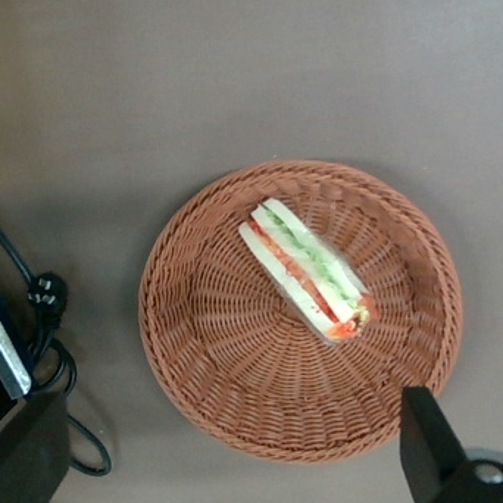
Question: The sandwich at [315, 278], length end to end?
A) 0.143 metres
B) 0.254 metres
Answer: A

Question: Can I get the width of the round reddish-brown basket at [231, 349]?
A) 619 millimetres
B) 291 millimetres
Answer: B

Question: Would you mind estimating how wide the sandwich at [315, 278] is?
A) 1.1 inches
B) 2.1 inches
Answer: B

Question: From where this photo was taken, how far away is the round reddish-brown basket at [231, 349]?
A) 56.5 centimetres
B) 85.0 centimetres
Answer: A

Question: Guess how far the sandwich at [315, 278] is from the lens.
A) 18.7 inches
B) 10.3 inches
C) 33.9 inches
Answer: A

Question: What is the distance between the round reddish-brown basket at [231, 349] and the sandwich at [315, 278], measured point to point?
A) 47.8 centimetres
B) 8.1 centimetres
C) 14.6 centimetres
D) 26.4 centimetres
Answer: C

